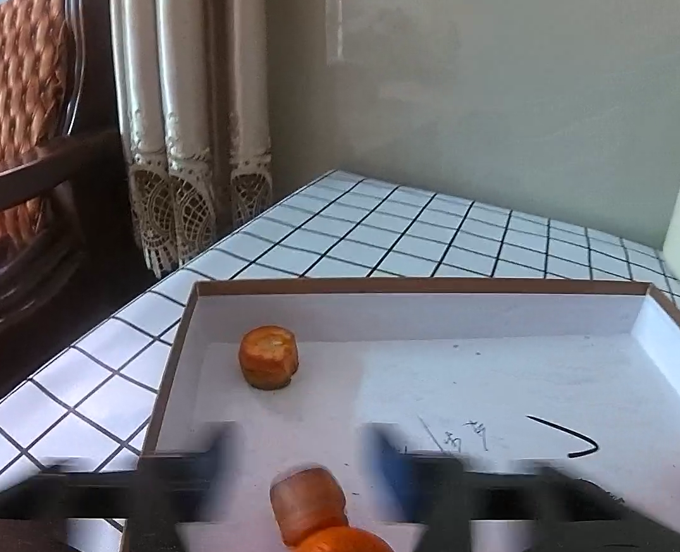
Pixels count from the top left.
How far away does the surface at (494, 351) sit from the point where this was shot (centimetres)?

The surface at (494, 351) is at a depth of 29.1 cm.

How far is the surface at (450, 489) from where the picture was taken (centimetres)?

As far as I can tell, the surface at (450, 489) is 8.3 cm from the camera.

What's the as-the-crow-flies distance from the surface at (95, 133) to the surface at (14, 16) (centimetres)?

Between the surface at (95, 133) and the surface at (14, 16), the distance is 32.9 cm.

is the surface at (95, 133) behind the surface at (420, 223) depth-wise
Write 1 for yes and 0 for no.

1

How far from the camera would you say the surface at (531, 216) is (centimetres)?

The z-distance from the camera to the surface at (531, 216) is 51.7 cm.

